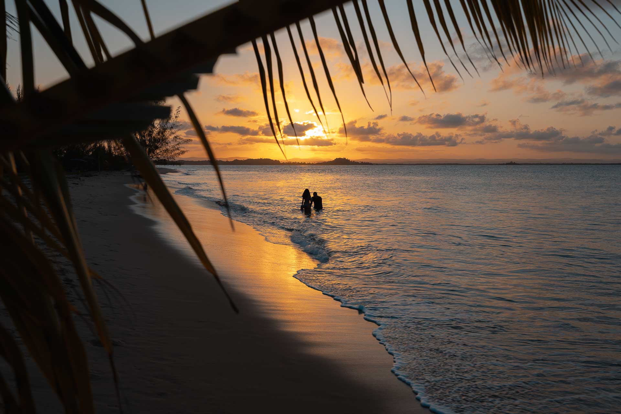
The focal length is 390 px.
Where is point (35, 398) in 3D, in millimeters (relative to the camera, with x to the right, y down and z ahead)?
(-2001, 1396, 2852)

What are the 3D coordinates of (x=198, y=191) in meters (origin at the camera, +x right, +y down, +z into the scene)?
(-9.30, -1.25, 32.59)

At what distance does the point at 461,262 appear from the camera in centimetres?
991

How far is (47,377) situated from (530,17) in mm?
944

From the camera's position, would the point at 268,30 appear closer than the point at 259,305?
Yes

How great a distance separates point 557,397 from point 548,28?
4.45m

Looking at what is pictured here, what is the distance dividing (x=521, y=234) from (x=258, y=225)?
1004 cm

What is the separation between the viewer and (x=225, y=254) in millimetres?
9469

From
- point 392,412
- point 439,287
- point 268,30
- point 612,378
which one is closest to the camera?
point 268,30

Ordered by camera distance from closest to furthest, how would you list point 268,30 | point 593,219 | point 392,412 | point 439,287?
1. point 268,30
2. point 392,412
3. point 439,287
4. point 593,219

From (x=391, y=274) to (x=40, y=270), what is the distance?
8513mm

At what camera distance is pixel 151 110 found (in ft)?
1.02

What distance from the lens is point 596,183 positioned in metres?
58.0

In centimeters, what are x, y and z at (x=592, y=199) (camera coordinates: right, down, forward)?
(2302, -62, 3194)

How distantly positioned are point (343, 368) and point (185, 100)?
14.0ft

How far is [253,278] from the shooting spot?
298 inches

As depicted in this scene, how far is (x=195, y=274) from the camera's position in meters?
7.03

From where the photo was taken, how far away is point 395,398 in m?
3.77

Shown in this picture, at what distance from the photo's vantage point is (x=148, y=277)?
21.1ft

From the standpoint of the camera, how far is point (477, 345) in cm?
510

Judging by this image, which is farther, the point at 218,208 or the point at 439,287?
the point at 218,208

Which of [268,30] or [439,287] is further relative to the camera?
[439,287]

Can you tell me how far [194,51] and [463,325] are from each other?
6.18 meters
